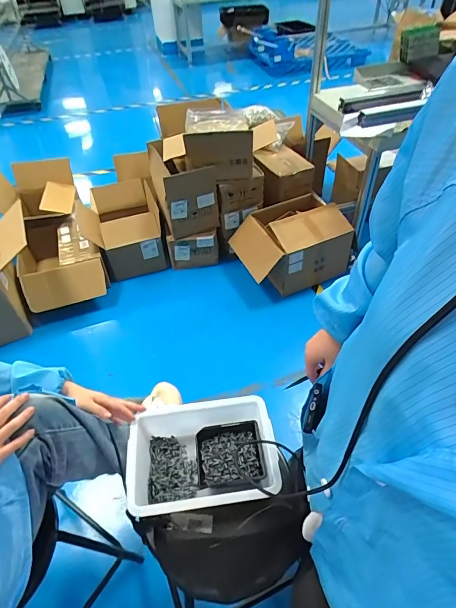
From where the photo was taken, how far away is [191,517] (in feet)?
2.24

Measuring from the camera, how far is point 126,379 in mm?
1593

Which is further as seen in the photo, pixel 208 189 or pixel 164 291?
pixel 164 291

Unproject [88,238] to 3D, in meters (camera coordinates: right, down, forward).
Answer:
(-0.640, -0.301, 1.743)

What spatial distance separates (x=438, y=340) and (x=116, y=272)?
66.15 inches

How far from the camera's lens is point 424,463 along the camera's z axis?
251 mm

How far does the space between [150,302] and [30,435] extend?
1087mm

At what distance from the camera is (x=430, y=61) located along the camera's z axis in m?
1.29

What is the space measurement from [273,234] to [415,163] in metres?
1.29

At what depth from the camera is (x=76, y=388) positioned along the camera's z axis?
741 mm

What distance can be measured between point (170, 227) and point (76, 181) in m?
1.18

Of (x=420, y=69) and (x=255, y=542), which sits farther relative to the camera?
(x=420, y=69)

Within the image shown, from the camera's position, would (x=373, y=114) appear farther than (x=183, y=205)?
No

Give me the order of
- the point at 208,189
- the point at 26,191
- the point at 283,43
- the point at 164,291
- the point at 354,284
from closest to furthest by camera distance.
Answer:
the point at 354,284 → the point at 208,189 → the point at 164,291 → the point at 26,191 → the point at 283,43

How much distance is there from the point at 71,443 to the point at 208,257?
51.25 inches

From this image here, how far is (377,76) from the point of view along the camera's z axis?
1.31m

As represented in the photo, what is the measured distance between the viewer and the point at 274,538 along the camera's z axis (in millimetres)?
673

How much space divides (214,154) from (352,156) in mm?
852

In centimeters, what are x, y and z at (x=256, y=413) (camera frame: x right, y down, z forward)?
(5.9, 22.8, 79.3)

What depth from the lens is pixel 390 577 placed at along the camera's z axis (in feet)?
1.16

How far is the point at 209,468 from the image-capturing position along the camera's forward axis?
74.9 cm

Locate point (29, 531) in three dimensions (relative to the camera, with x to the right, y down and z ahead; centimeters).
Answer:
(-32.6, 37.4, 62.4)

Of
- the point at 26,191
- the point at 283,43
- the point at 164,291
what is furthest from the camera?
the point at 283,43
